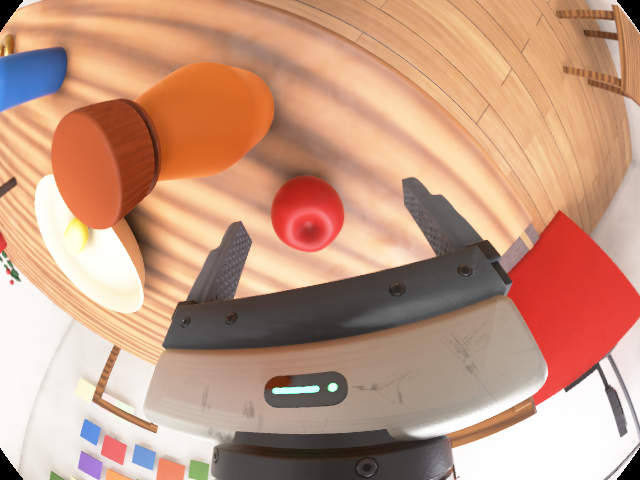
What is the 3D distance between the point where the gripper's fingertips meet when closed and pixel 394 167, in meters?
0.079

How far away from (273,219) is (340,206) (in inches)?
1.85

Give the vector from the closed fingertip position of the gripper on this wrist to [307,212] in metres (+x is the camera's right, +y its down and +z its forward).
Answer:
(-0.009, 0.002, -0.008)

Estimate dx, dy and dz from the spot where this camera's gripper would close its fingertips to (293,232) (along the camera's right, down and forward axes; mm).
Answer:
(-19, 14, 1)

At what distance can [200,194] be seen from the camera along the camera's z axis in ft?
0.621

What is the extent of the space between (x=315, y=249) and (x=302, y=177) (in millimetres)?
52

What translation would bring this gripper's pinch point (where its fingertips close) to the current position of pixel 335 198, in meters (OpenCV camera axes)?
(0.009, -0.009, 0.001)

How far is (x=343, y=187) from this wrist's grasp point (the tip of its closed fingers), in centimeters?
5.0

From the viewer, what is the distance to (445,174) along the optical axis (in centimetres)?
18.1

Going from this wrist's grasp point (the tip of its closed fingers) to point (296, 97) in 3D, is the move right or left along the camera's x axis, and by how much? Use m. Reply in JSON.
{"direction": "left", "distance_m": 0.018}

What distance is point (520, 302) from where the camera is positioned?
3.758ft

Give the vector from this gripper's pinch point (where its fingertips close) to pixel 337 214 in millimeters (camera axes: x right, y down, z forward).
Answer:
(10, 2, 0)

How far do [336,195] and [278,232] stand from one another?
0.047m

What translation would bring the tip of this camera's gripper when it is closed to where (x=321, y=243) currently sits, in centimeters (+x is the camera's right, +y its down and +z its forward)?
(0.0, 2.1, 0.7)

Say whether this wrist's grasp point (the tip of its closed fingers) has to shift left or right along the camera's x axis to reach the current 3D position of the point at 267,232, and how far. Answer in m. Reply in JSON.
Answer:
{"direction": "left", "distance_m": 0.051}

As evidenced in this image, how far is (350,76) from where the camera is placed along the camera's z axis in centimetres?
13.6

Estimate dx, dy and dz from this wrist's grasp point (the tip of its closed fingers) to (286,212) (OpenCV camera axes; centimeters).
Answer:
(-2.3, 0.1, -0.7)

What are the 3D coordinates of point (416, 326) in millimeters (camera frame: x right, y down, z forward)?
(22, 20, 48)

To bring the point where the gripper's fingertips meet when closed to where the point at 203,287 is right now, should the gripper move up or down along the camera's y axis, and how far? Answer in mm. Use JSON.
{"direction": "down", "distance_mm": 43}

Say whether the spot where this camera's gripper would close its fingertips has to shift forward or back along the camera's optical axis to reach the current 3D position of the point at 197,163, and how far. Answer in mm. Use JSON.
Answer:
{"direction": "back", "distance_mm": 70}
